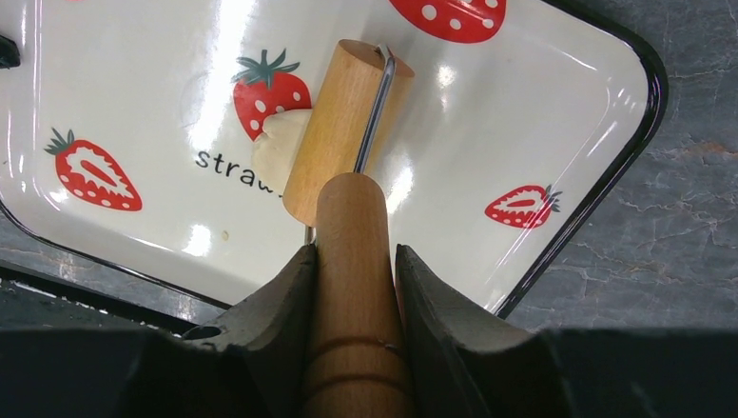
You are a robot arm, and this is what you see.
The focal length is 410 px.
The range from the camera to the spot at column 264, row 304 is 9.0 cm.
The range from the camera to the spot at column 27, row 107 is 24.7 cm.
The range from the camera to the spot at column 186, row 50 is 22.7 cm.
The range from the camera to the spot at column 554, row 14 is 20.3 cm.
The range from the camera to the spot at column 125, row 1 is 21.6 cm.
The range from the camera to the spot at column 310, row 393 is 9.4 cm.
